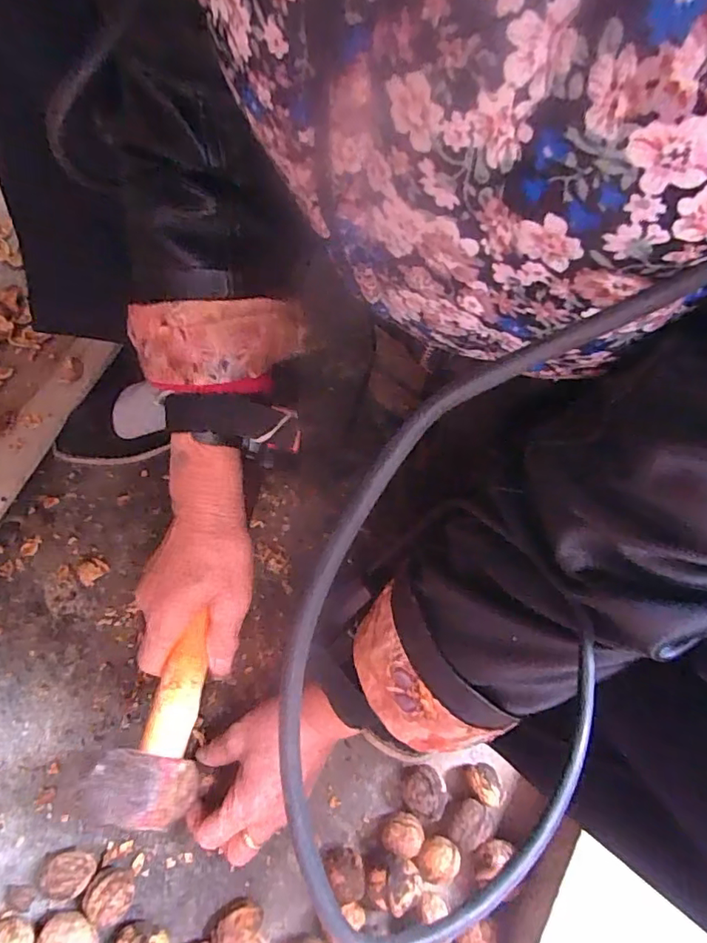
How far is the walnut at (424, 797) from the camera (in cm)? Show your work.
Edges: (424, 764), (424, 823)
True size ≈ 4.3 cm
Apparent size = 823 − 764 = 59 px
Focal length ≈ 530 px
Depth = focal length × true size ÷ apparent size = 530 × 4.3 ÷ 59 = 38.6 cm
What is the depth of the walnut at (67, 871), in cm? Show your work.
Edges: (38, 873), (95, 873)
True size ≈ 3.8 cm
Apparent size = 95 − 38 = 57 px
Depth = focal length × true size ÷ apparent size = 530 × 3.8 ÷ 57 = 35.3 cm
